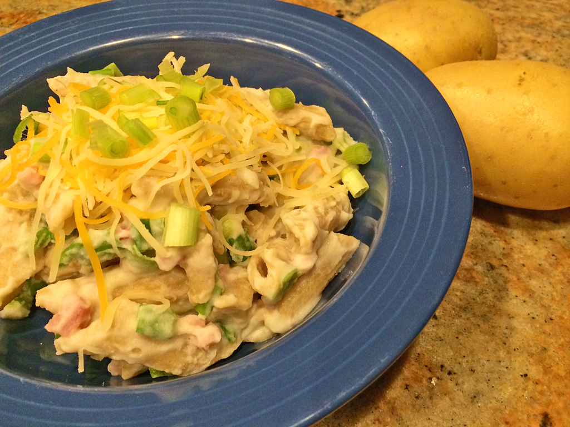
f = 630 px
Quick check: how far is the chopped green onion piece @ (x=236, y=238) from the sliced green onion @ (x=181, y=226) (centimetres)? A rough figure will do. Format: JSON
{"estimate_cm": 3}
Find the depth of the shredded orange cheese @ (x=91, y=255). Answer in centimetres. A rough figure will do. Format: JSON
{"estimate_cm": 24}
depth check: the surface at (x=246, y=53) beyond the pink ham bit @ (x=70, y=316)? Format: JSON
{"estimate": true}
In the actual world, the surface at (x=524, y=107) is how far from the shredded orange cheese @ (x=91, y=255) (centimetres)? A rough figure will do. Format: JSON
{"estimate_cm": 20}
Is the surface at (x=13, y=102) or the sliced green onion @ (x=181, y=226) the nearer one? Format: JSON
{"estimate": "sliced green onion @ (x=181, y=226)"}
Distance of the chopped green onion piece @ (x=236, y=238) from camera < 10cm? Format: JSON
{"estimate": false}
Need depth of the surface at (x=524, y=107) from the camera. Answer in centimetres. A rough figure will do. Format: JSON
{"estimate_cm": 30}
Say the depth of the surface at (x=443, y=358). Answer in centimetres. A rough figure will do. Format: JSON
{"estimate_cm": 28}
